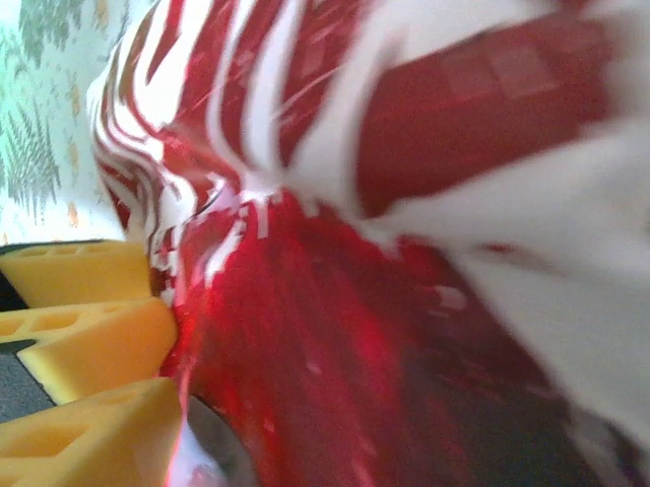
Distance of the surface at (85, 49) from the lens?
0.211 m.
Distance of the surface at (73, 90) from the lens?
0.230 m.
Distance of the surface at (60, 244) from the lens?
0.175 m.
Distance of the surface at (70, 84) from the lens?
0.232 m.
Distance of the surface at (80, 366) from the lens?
0.096 m.
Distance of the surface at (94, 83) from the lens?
0.210 m.
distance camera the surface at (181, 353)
0.112 m.
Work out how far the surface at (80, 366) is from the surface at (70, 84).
0.206 m.
